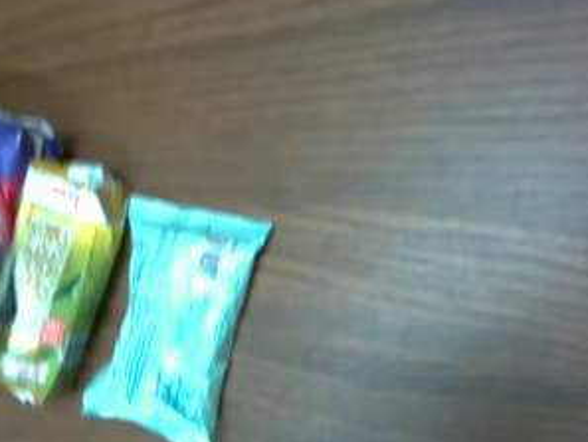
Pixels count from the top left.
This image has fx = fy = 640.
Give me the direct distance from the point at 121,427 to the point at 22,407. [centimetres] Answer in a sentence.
Between the point at 121,427 and the point at 22,407, the distance is 7.4 centimetres.

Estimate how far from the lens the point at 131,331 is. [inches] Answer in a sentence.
The z-distance from the camera to the point at 131,331 is 13.6 inches.

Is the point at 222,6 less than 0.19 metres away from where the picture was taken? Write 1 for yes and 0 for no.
0

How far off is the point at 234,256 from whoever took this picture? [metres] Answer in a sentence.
The point at 234,256 sits 0.348 metres from the camera.

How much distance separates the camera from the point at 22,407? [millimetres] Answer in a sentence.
The point at 22,407 sits 391 millimetres from the camera.

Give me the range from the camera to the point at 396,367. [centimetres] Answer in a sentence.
The point at 396,367 appears at a camera distance of 33.5 centimetres.

